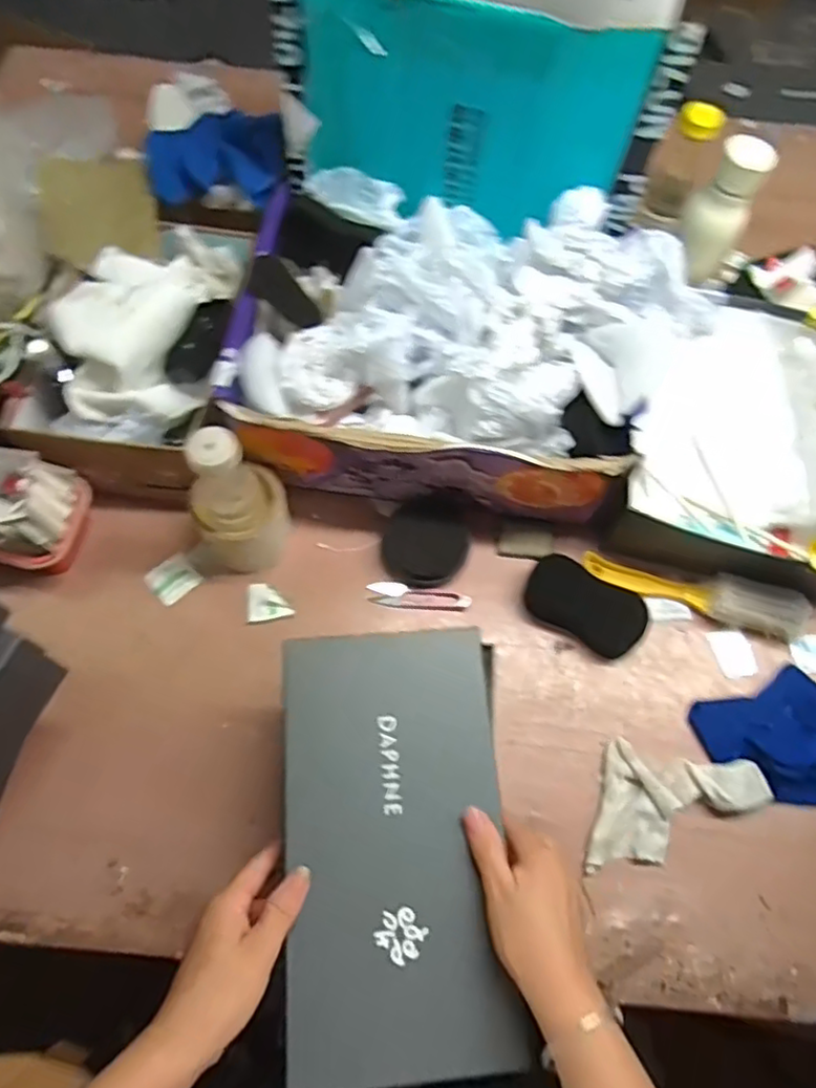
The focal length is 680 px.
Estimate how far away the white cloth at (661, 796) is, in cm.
60.6
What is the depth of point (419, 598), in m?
0.694
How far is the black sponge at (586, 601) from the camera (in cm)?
69.0
